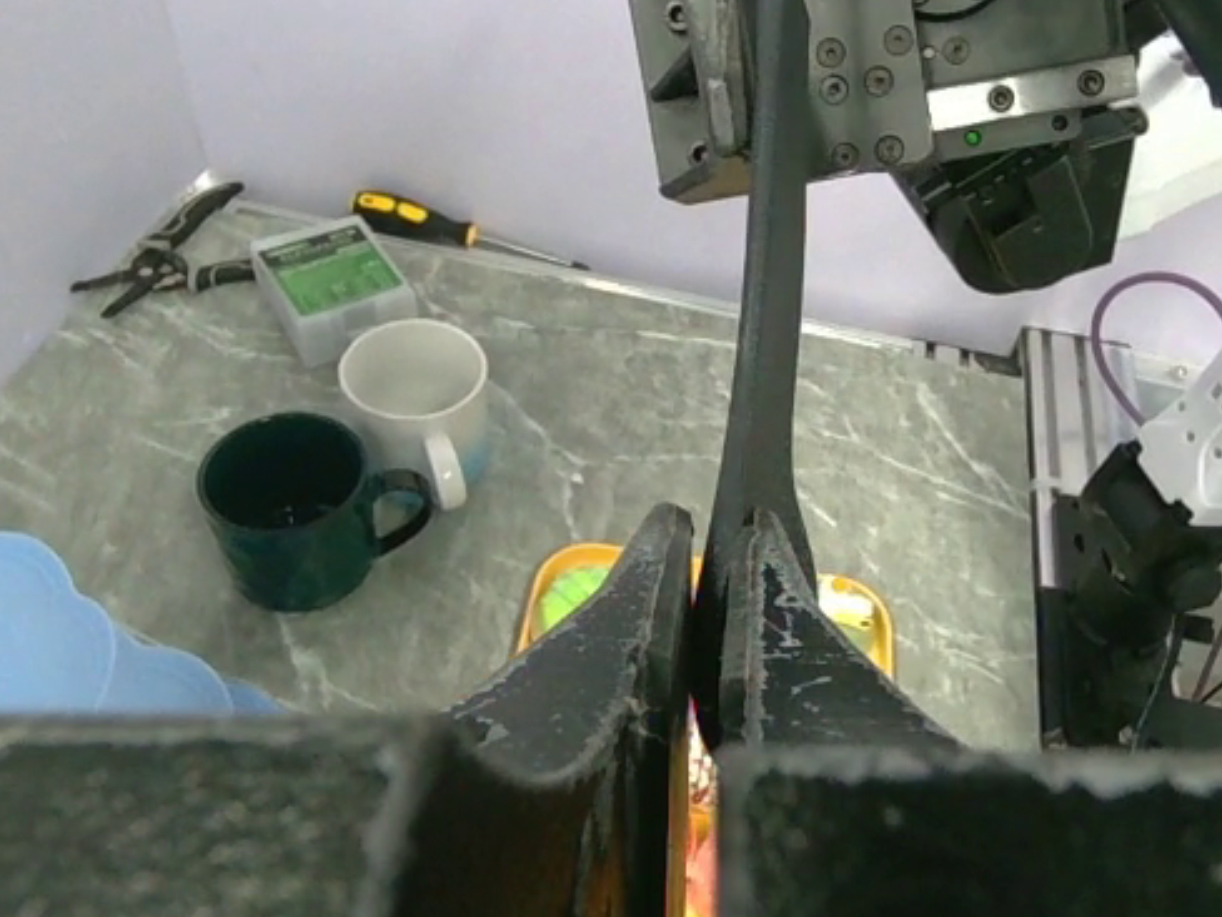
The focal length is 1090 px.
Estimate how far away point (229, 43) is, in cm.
83.4
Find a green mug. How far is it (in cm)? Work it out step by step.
Location: (294, 492)
Edges: (236, 429), (367, 574)
Size in the image = √((367 - 236)² + (574 - 429)²) = 195 px
Actual size ≈ 11.1 cm
Depth = focal length · actual size / size in the image = 1090 · 11.1 / 195 = 62.0 cm
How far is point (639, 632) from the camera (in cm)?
9.6
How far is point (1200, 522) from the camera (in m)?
0.59
